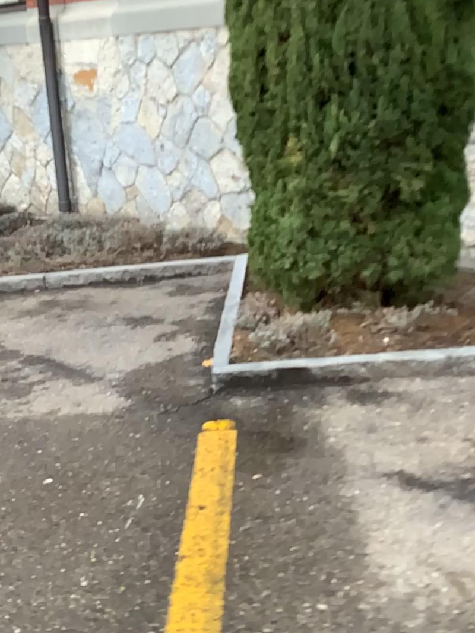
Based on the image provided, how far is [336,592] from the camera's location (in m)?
2.56

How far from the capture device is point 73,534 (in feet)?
9.84

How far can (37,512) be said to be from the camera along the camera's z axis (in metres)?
3.16

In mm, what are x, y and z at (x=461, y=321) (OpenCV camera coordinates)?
(1011, 20, 4276)

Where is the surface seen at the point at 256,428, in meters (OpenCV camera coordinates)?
(0.07, 0.43, 3.69)

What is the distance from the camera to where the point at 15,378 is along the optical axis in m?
4.43

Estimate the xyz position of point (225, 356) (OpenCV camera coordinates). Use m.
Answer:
(-0.06, 0.18, 4.19)

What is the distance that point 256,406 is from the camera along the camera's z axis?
389 cm

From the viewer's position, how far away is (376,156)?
4024 millimetres

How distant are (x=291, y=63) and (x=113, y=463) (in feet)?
5.90

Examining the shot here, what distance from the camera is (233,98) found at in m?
4.23

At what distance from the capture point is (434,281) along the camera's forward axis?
14.5 feet

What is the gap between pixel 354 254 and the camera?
13.8ft
